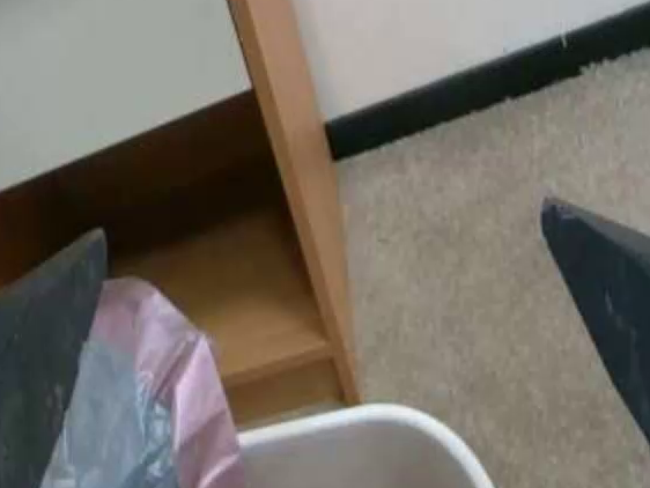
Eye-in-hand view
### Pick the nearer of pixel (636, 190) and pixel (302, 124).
pixel (302, 124)

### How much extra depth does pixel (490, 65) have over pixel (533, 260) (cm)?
17.8cm

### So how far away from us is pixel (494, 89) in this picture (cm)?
84.2cm

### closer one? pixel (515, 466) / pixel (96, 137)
pixel (96, 137)

